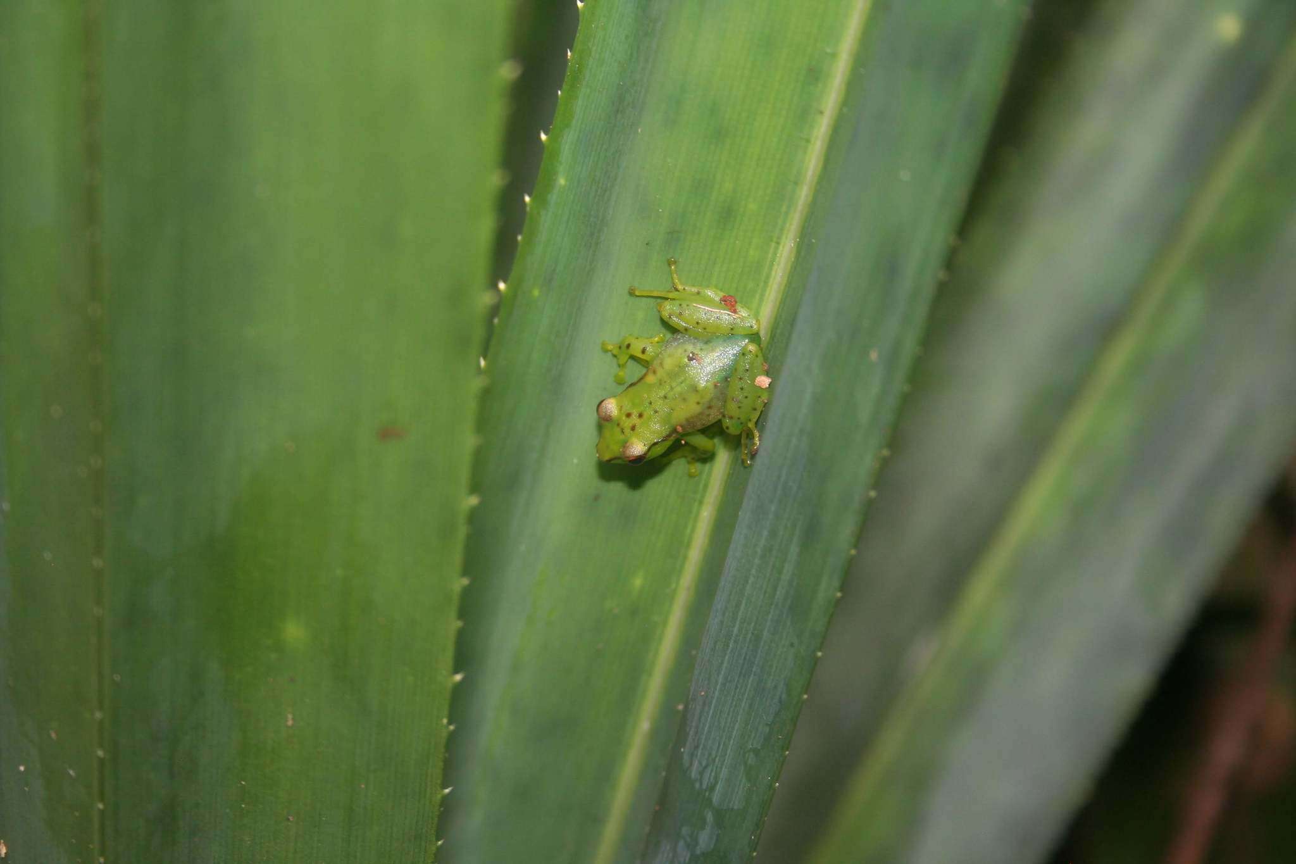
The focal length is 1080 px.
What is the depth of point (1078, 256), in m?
0.14
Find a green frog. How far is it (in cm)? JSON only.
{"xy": [686, 380], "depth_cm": 12.9}
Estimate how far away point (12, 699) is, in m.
0.10
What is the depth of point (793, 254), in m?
0.11
